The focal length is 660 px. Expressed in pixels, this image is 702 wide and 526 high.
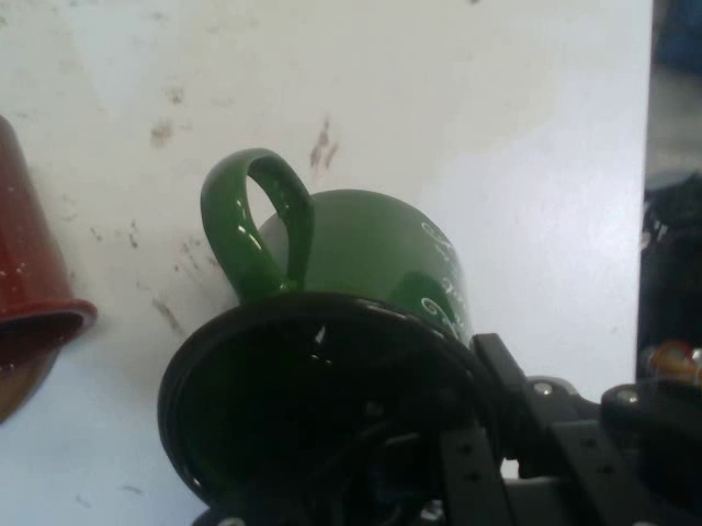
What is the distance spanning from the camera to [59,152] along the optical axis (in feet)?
1.073

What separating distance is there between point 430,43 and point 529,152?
0.238ft

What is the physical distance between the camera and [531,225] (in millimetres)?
320

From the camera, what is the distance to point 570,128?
0.323 metres

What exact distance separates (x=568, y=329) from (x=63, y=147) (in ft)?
0.852

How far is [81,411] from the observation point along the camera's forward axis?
1.049ft

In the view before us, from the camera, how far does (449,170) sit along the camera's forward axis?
0.323 meters

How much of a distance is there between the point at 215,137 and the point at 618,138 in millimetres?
195

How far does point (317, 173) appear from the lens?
1.064 feet

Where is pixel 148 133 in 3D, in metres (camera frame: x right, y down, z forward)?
(-0.100, -0.064, 0.328)

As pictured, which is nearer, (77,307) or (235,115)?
(77,307)

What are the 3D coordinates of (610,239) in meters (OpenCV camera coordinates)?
(0.124, -0.011, 0.320)

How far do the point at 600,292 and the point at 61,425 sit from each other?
26.4 cm

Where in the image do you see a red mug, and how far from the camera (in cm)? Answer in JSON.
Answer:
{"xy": [33, 275], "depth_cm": 24.3}

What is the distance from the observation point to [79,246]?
0.324 metres

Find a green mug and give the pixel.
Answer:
[373, 247]

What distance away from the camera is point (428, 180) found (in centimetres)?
32.3

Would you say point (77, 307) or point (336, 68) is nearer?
point (77, 307)
